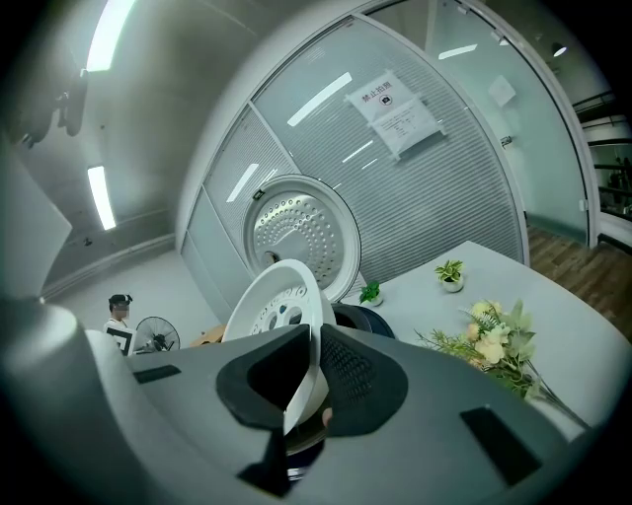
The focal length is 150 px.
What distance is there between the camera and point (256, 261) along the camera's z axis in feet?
1.112

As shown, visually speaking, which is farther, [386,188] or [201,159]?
[201,159]

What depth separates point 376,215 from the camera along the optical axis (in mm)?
829

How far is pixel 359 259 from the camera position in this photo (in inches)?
9.03

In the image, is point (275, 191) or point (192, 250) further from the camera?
point (192, 250)

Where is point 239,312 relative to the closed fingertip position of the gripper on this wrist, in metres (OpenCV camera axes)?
(-0.108, 0.041, 0.101)

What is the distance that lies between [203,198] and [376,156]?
75.32 inches

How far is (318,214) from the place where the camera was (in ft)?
0.822

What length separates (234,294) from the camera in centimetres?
192.3

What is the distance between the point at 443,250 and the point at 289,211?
919mm

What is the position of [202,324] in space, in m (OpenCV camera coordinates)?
(-2.314, 1.507, 2.503)

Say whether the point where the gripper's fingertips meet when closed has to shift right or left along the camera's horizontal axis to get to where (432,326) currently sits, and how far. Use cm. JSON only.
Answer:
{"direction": "right", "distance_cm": 30.4}

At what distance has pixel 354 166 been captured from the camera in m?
0.784

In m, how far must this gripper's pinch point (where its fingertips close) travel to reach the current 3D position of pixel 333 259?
0.165

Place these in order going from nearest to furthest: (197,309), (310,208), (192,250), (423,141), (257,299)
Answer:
(257,299)
(310,208)
(423,141)
(192,250)
(197,309)

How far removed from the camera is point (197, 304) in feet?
8.508

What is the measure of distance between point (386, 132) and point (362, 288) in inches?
32.12

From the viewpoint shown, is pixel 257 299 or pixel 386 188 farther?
pixel 386 188

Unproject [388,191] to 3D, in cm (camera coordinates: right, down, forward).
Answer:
(41.8, -33.8, 75.4)

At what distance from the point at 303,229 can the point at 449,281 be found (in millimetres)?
426

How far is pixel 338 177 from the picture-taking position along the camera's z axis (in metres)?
0.845

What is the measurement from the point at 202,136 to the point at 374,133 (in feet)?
6.016

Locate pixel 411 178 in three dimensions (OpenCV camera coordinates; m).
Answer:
(0.526, -0.401, 0.676)

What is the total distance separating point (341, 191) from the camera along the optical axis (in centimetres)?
87.0

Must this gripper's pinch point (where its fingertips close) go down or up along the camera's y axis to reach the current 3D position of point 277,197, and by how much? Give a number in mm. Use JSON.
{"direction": "up", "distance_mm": 157}

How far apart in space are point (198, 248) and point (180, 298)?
1.426m

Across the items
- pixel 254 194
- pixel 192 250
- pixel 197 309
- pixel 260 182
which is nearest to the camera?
pixel 254 194
